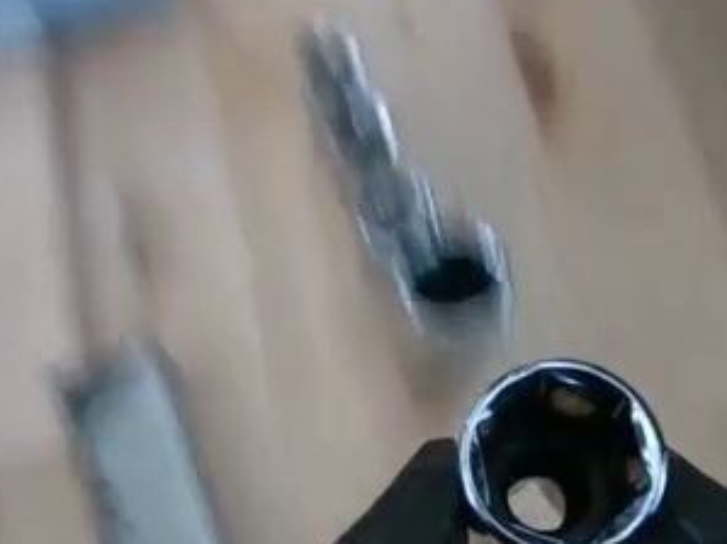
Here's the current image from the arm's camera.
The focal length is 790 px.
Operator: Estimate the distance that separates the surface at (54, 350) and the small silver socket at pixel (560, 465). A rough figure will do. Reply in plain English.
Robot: Going straight from the surface at (54, 350) to the small silver socket at pixel (560, 465) covers 15 cm.
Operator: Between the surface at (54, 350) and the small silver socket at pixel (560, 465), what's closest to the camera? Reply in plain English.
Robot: Depth-wise, of the surface at (54, 350) and the small silver socket at pixel (560, 465), the nearer is the small silver socket at pixel (560, 465).
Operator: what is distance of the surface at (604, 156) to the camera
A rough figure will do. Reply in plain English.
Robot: From the viewpoint of this photo, the surface at (604, 156) is 23 cm away.
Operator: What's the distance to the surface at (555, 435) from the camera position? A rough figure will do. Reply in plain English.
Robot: From the viewpoint of this photo, the surface at (555, 435) is 10 cm away.
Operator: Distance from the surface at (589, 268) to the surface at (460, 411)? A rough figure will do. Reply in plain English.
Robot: The distance separating the surface at (460, 411) and the surface at (589, 268) is roughly 5 cm.
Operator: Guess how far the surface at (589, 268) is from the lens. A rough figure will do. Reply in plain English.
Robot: The distance between the lens and the surface at (589, 268) is 21 cm.
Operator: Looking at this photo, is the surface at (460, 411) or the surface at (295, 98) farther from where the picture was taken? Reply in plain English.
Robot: As for the surface at (460, 411) and the surface at (295, 98), the farther away is the surface at (295, 98).
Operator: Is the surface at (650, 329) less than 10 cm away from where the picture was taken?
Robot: no
